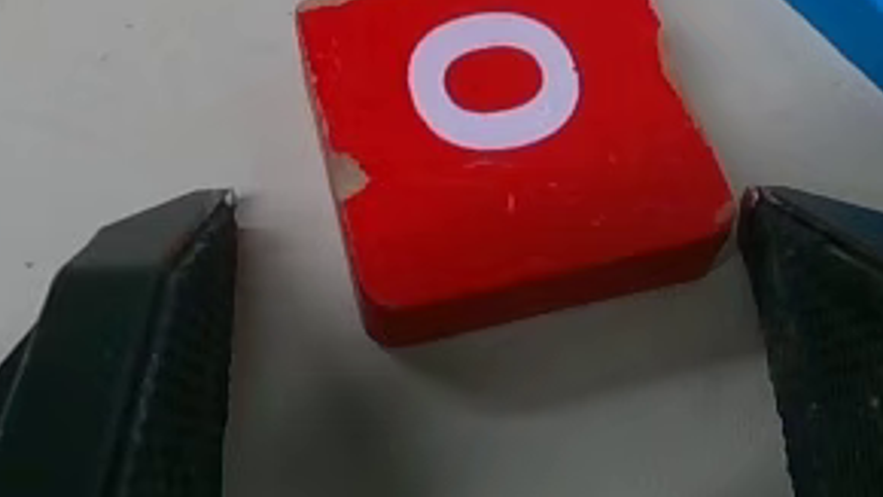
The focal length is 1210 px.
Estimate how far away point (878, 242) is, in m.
0.085
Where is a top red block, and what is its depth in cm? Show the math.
Position in the image: (522, 163)
Edge pixels: (329, 175), (676, 95)
Span in pixels = √((676 − 329)² + (175 − 95)²) = 356 px
Real span ≈ 3.1 cm
Depth = focal length × real span / span in pixels = 1210 × 3.1 / 356 = 10.5 cm
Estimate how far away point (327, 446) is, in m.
0.102
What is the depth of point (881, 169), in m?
0.115
